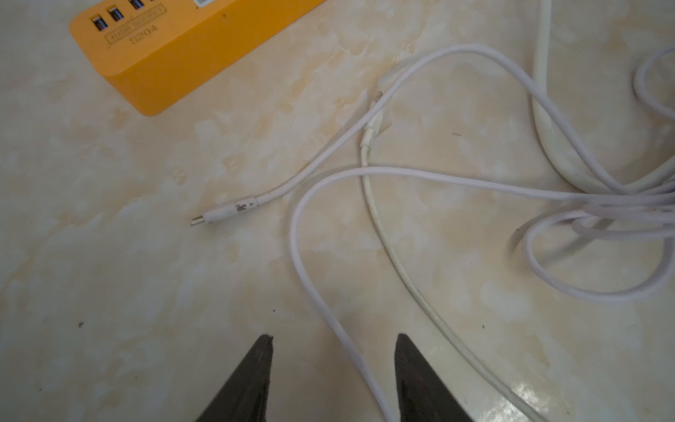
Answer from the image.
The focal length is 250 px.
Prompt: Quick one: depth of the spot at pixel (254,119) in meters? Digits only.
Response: 0.150

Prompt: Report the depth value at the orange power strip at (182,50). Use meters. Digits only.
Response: 0.135

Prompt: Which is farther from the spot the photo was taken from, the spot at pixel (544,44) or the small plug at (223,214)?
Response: spot at pixel (544,44)

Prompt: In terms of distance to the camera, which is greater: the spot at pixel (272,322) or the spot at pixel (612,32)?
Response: spot at pixel (612,32)

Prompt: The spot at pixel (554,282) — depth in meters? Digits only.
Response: 0.121

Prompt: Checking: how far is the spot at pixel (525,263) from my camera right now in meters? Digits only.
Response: 0.131

